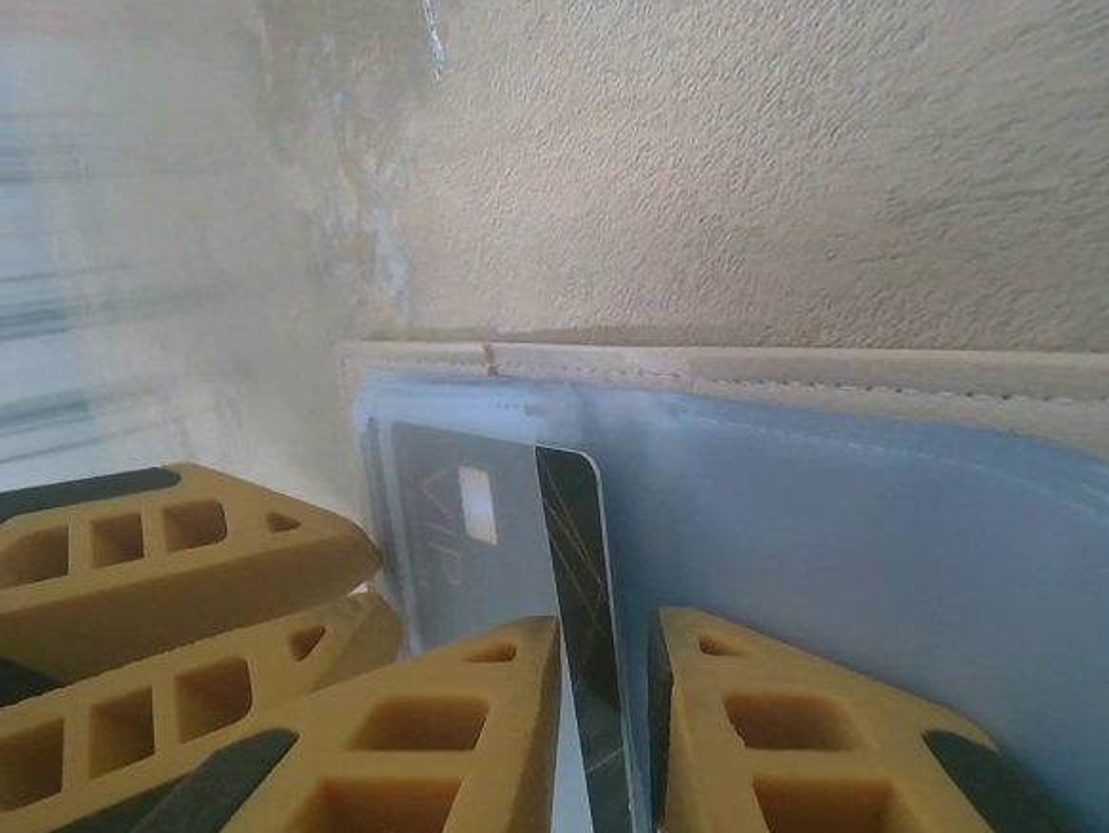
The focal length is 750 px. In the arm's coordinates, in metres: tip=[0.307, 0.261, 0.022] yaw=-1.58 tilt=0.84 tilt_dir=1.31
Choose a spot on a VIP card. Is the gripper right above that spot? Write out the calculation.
VIP card: at (578, 572)
Spot straight below the gripper: (650, 623)
Gap right in the image: about -0.010 m
Gap up in the image: about 0.005 m
Image right, in the arm's axes = (cos(yaw), sin(yaw)) = (cos(-1.58), sin(-1.58)) = (-0.009, -1.000)
Image up, in the arm's axes = (-sin(yaw), cos(yaw)) = (1.000, -0.009)
Move = gap right * image right + gap up * image up = -0.010 * (-0.009, -1.000) + 0.005 * (1.000, -0.009) = (0.005, 0.010) m
Target = tip + move = (0.307, 0.261) + (0.005, 0.010) = (0.312, 0.271) m
Distance to move = sqrt(0.005^2 + 0.010^2) = 0.011 m
Lined up (within 0.02 m)? 0.011 < 0.02, so yes
